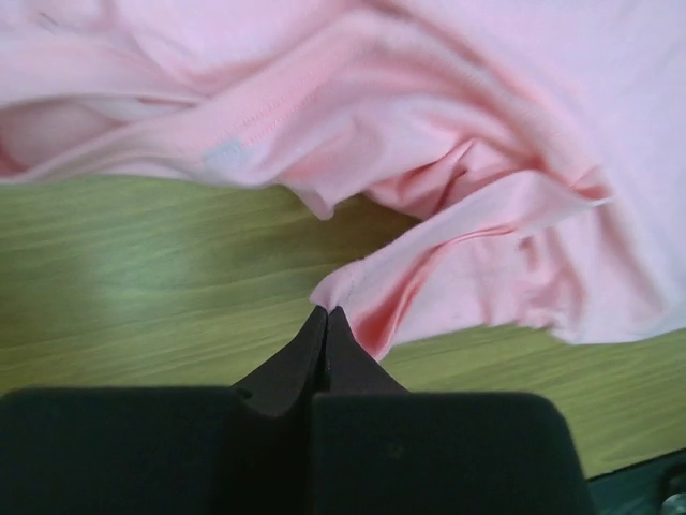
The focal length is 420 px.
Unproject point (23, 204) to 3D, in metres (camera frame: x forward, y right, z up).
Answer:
(0.181, -0.141, 0.025)

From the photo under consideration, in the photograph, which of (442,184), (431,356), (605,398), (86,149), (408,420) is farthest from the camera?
(605,398)

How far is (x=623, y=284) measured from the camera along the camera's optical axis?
267 millimetres

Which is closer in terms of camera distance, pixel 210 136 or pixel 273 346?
pixel 210 136

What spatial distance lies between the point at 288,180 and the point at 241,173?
0.022m

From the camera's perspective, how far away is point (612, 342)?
0.281 metres

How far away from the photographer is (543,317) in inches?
10.10

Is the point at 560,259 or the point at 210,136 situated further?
the point at 560,259

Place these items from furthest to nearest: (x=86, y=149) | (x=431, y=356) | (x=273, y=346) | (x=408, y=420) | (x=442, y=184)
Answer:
(x=431, y=356) → (x=273, y=346) → (x=442, y=184) → (x=86, y=149) → (x=408, y=420)

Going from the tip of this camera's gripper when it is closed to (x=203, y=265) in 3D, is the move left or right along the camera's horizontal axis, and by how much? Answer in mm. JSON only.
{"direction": "left", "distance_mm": 65}

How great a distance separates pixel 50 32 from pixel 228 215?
97 millimetres

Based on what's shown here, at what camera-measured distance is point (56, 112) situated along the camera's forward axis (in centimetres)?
16.8

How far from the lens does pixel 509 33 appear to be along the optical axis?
7.80 inches

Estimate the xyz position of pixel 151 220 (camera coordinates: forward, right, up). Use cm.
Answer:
(19.6, -9.1, 2.0)

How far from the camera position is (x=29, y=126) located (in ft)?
0.548

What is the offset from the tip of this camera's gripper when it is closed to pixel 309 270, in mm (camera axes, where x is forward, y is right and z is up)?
(74, -13, 14)

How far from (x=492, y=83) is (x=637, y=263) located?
0.498 feet

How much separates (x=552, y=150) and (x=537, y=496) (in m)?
0.225

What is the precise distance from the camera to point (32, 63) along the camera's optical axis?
0.157 metres

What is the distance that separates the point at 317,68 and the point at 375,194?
6.4 centimetres

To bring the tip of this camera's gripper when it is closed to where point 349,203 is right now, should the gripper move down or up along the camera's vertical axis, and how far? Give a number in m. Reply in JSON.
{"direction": "up", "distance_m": 0.049}

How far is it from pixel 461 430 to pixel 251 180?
0.173m

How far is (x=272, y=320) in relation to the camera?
0.748ft

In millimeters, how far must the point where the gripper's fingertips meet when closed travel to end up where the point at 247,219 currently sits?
81

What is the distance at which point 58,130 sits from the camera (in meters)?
0.171

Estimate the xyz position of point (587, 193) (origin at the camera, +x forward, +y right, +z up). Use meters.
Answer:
(0.231, 0.135, 0.038)

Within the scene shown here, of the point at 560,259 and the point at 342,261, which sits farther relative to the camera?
the point at 560,259
